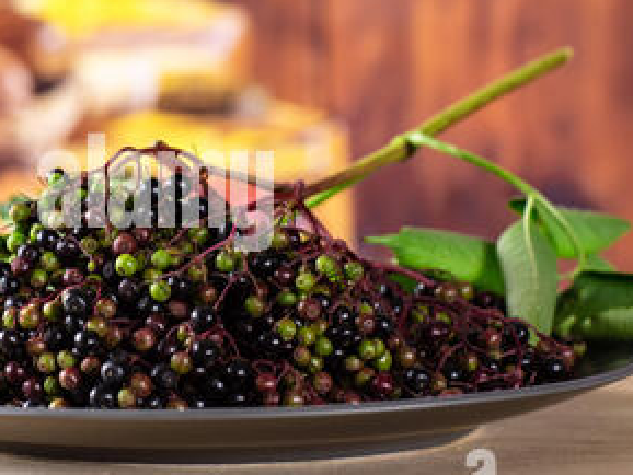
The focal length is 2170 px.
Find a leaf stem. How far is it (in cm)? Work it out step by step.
Position in the image: (434, 125)
Edges: (307, 200), (570, 49)
Apparent span = sqrt((570 - 307)^2 + (200 - 49)^2) = 303 px
Actual span: about 8.5 cm
Depth = focal length * actual span / apparent span = 2170 * 8.5 / 303 = 60.9 cm
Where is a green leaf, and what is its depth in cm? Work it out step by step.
Position in the image: (445, 255)
Edges: (364, 239), (500, 270)
Apparent span = sqrt((500 - 364)^2 + (270 - 239)^2) = 139 px
Actual span: about 4.0 cm
Depth = focal length * actual span / apparent span = 2170 * 4.0 / 139 = 62.4 cm
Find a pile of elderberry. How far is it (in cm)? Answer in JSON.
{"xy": [189, 320], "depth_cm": 51.7}
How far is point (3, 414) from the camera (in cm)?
50.4
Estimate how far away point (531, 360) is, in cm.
55.6
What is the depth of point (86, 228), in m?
0.542
